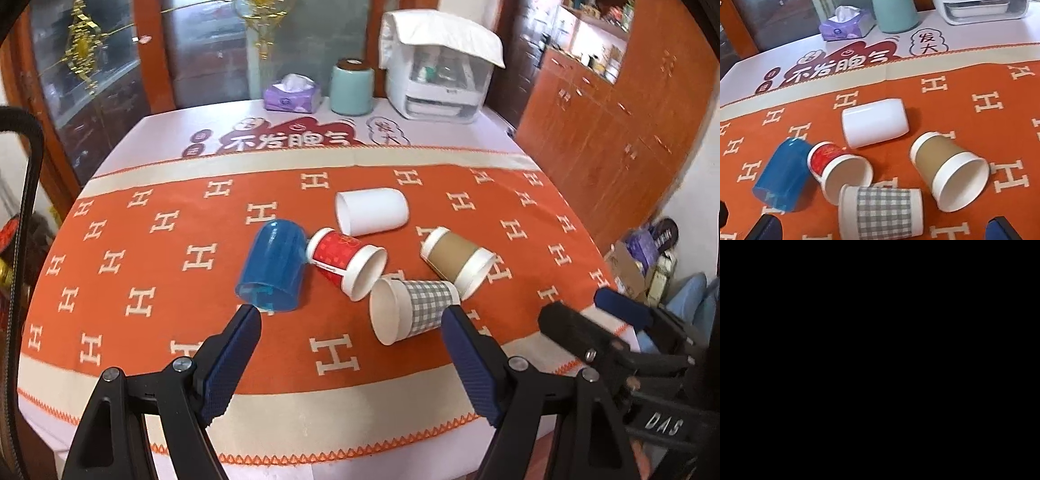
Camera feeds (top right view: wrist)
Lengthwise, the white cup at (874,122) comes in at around 4 inches.
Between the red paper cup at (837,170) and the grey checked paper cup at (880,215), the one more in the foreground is the grey checked paper cup.
